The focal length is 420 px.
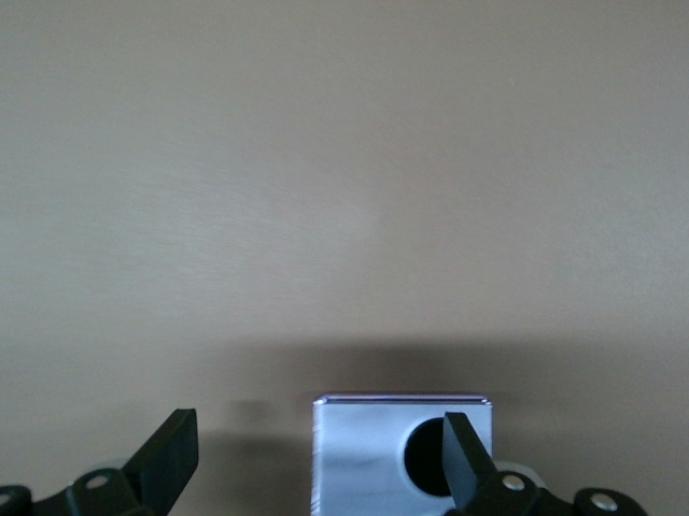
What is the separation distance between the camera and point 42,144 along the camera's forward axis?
189mm

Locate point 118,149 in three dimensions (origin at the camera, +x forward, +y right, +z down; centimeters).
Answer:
(19.1, -10.6, -5.2)

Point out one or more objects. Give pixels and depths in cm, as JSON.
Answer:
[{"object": "phone", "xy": [366, 457], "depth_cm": 15.4}]

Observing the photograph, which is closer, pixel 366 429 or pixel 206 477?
pixel 366 429

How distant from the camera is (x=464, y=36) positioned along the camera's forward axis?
0.669 feet

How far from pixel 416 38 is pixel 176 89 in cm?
11.8

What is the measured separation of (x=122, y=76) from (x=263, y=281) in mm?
117

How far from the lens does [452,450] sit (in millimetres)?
133

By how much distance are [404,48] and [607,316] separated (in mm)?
162

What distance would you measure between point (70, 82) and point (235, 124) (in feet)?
0.257

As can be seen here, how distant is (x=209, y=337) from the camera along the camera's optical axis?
0.613 ft

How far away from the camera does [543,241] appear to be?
0.649 feet

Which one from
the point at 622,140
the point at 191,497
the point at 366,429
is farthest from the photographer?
the point at 622,140

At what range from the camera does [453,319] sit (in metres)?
0.193

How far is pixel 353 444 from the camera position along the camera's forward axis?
15.5cm

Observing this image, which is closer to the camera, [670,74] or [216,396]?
[216,396]

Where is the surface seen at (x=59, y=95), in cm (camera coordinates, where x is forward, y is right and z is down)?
(19.1, -13.3, -7.8)

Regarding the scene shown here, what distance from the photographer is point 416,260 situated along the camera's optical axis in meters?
0.194
